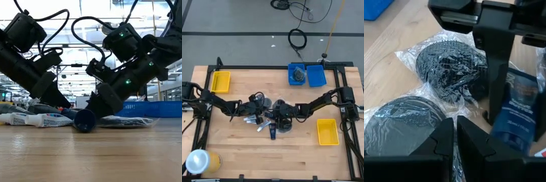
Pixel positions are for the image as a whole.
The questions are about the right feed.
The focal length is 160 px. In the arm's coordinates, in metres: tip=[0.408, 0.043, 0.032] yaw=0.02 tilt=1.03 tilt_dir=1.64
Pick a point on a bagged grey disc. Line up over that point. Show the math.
Bagged grey disc: pixel (399, 127)
Going straight down, the gripper lands at: (453, 141)
Gap right in the picture ≈ -0.046 m
Gap up in the picture ≈ 0.011 m
Picture right, in the arm's axes = (cos(yaw), sin(yaw)) = (cos(0.02), sin(0.02)) = (1.000, 0.020)
Picture up, in the arm's axes = (-sin(yaw), cos(yaw)) = (-0.020, 1.000)
Move = gap right × picture right + gap up × picture up = -0.046 × (1.000, 0.020) + 0.011 × (-0.020, 1.000) = (-0.046, 0.010) m
New position = tip + move = (0.408, 0.043) + (-0.046, 0.010) = (0.362, 0.053) m
Length of the move = √((-0.046)² + 0.010²) = 0.047 m
Lined up to begin with (within 0.02 m)? 0.047 ≥ 0.02, so no
